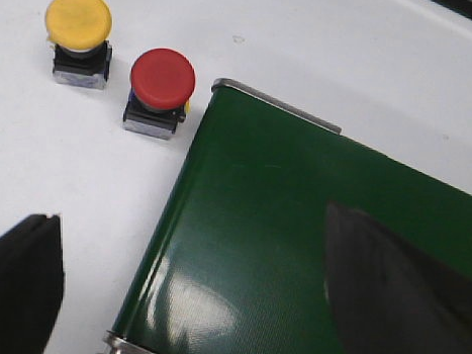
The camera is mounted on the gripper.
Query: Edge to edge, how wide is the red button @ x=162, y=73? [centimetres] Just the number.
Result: 3.7
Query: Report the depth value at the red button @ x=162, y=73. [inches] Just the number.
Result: 11.3
